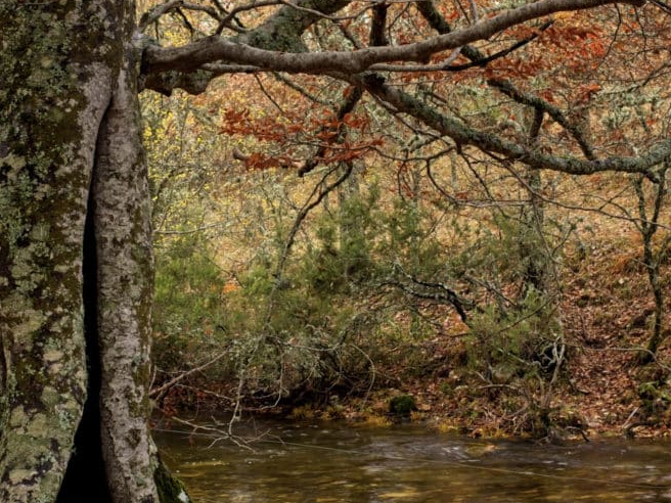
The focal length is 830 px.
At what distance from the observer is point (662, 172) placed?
878 centimetres

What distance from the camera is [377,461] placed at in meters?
11.5

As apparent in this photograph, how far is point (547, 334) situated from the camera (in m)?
13.0

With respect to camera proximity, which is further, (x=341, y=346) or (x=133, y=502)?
(x=341, y=346)

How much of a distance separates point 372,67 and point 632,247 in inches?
551

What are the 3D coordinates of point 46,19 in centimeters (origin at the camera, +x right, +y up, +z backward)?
(-158, 127, -460)

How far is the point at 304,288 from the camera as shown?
14.6 m

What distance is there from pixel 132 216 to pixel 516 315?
9.19m

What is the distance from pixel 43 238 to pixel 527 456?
8.77 meters

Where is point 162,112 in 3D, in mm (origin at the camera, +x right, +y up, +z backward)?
(-2826, 2259, -13656)

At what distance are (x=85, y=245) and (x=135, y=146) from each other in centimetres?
65

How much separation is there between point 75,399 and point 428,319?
35.4 feet

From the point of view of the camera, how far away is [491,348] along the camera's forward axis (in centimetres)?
1335

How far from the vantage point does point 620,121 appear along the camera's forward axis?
15.3m

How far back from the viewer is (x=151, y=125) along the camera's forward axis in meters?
13.6

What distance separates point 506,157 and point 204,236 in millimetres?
9191

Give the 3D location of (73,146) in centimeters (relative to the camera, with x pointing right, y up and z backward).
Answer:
(-142, 57, -452)

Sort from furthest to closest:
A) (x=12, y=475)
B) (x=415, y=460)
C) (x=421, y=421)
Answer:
(x=421, y=421), (x=415, y=460), (x=12, y=475)

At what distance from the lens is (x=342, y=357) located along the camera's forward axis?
1485 centimetres

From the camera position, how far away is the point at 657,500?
9.09 meters

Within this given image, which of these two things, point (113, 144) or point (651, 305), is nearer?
point (113, 144)

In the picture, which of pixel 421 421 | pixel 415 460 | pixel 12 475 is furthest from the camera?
pixel 421 421

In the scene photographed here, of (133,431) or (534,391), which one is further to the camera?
(534,391)
